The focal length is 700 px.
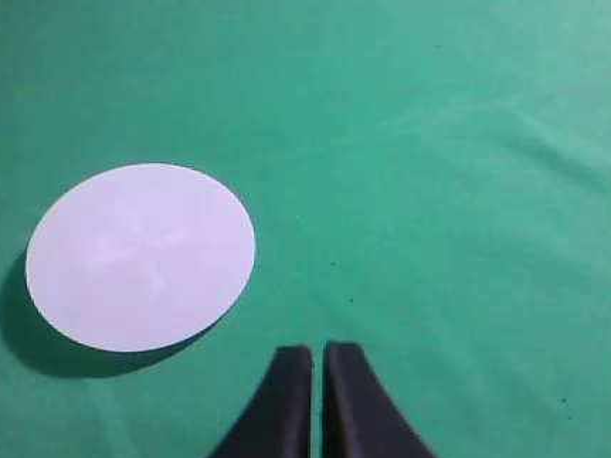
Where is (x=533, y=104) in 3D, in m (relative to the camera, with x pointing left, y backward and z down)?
(-0.136, -0.414, -0.074)

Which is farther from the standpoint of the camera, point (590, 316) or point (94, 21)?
point (94, 21)

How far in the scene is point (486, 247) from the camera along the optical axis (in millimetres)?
358

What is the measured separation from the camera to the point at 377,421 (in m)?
0.091

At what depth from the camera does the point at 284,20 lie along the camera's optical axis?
19.24 inches

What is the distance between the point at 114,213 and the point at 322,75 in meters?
0.161

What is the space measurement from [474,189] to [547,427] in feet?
0.439

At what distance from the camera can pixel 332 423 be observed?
0.094 metres

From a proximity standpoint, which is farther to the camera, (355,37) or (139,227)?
(355,37)

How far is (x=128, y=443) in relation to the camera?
0.317 m

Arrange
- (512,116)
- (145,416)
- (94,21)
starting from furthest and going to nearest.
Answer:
1. (94,21)
2. (512,116)
3. (145,416)

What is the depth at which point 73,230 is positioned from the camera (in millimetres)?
379

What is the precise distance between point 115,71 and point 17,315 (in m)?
0.189

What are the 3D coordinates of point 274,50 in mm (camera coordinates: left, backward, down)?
(21, -470, -121)

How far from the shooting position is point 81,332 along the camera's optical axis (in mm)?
344

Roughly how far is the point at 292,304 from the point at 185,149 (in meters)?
0.131

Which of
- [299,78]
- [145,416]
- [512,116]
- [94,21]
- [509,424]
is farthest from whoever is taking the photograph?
[94,21]

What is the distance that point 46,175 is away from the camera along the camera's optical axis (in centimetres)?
42.2

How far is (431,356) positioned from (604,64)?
226mm

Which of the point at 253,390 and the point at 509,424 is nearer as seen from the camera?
the point at 509,424

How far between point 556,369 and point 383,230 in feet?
0.360

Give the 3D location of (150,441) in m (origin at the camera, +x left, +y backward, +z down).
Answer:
(0.069, -0.317, 0.095)

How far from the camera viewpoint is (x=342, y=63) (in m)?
0.456
